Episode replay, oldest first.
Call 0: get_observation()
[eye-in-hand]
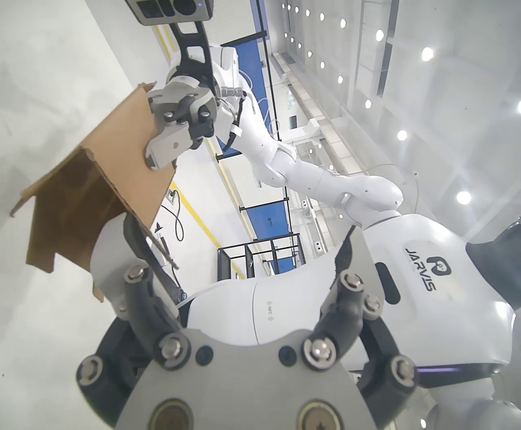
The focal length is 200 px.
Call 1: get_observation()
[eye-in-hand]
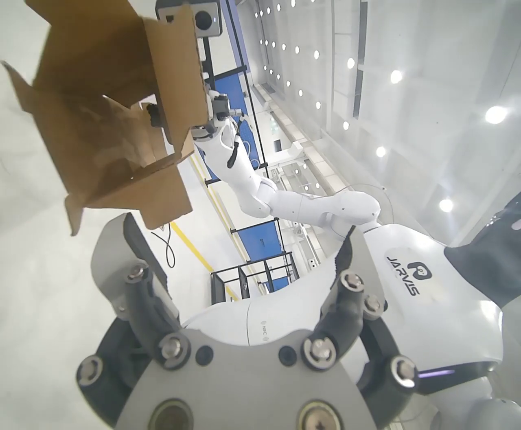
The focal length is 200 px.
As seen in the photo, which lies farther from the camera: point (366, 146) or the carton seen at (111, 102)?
Point (366, 146).
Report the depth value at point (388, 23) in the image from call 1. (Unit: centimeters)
291 cm.
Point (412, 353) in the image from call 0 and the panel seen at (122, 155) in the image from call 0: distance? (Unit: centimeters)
42 cm.
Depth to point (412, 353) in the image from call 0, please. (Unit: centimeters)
26 cm.
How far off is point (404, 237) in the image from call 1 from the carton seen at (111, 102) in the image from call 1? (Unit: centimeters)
48 cm.
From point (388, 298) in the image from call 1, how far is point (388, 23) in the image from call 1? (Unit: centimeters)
476 cm.
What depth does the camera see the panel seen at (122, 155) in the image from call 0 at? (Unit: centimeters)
12 cm.
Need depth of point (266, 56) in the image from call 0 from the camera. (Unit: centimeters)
246 cm.
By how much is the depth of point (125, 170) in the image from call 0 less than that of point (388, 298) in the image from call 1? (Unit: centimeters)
18 cm.
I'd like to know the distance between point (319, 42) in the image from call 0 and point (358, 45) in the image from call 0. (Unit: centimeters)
164 cm.
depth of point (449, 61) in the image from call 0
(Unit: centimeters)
256 cm.
